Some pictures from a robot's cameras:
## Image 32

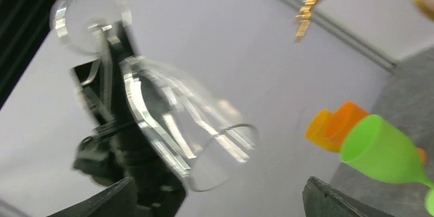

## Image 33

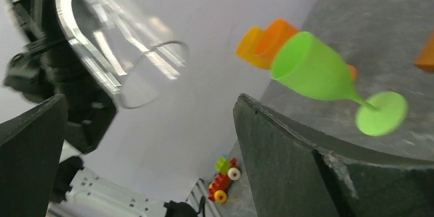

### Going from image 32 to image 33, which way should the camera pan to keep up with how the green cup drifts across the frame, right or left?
Left

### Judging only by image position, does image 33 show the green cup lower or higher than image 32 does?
Higher

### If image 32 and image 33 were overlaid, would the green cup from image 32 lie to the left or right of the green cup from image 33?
Right

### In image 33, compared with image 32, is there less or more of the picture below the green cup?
More

